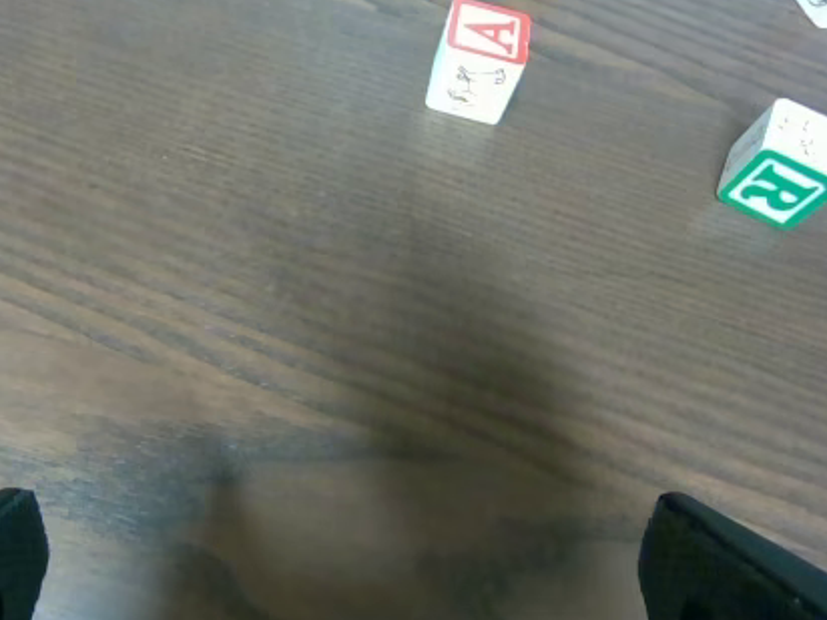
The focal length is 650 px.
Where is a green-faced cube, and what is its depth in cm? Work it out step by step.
Pixel: (789, 155)
Edges: (763, 220), (813, 111)
Apparent size = sqrt((813 - 763)^2 + (220 - 111)^2) = 120 px
Real size: about 4.2 cm
Depth = focal length * real size / apparent size = 650 * 4.2 / 120 = 22.8 cm
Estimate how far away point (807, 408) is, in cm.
21.3
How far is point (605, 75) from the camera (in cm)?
27.9
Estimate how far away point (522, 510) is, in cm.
18.5
